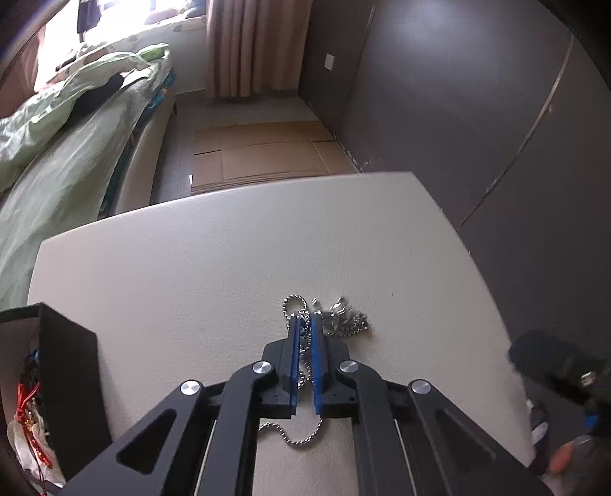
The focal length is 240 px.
What margin of depth does the point at (x=269, y=73) have over the point at (x=361, y=332)?
A: 1462 millimetres
B: 970 millimetres
C: 2203 millimetres
=> B
Depth estimate for the point at (x=188, y=119), please.
A: 1056 millimetres
B: 734 millimetres
=> A
Checking: how far is the point at (x=215, y=175) from my camera right now?
A: 383 millimetres
B: 834 millimetres
C: 3944 millimetres
D: 1813 millimetres
=> B
How far away does the point at (x=220, y=367) sit from the point where this was shot?
A: 120 millimetres
B: 248 millimetres
=> A
How far off is the point at (x=215, y=175) from the point at (x=188, y=119)?
A: 1179 millimetres
B: 2234 millimetres
C: 328 millimetres
D: 622 millimetres
=> D
How far off is the point at (x=361, y=332) from the point at (x=269, y=73)?
A: 778 millimetres
B: 1580 millimetres
C: 1109 millimetres
=> B
What's the length of the vector from the point at (x=220, y=367) to the point at (x=230, y=358)? Report lengths in mm.
=> 9 millimetres
distance camera the point at (x=230, y=358)
A: 179 millimetres
B: 124 millimetres
C: 256 millimetres
=> B
